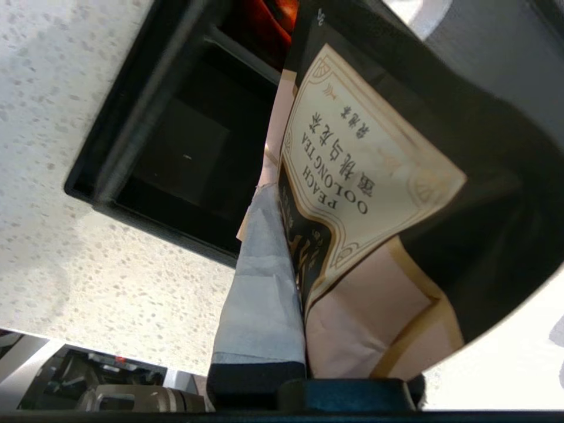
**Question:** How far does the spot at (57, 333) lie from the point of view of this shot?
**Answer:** 9.2 inches

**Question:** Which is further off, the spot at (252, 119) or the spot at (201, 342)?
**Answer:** the spot at (201, 342)

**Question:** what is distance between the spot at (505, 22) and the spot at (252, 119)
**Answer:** 7.4 inches

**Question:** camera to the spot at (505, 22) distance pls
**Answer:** 10.6 inches

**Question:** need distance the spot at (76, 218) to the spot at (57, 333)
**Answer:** 3.2 inches

